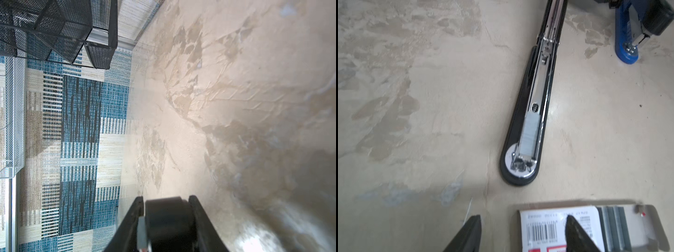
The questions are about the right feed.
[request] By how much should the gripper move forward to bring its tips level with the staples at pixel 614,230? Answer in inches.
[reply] 1.2 in.
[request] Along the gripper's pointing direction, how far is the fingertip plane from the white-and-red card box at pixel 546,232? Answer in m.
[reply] 0.017 m.
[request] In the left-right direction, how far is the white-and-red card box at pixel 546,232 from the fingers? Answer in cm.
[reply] 2.1 cm right.
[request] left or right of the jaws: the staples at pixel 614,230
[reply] Right.
